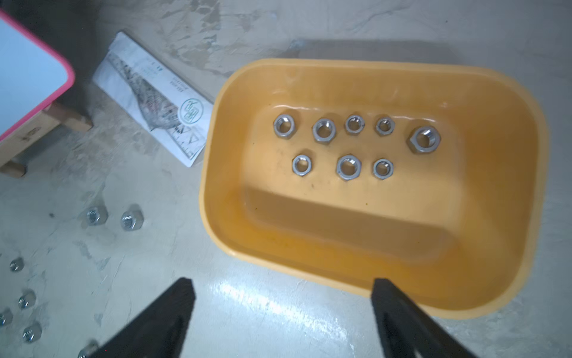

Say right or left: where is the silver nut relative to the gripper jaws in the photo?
right
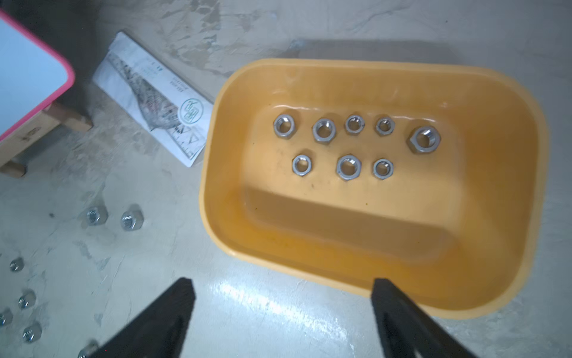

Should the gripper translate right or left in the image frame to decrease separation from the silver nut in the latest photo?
right
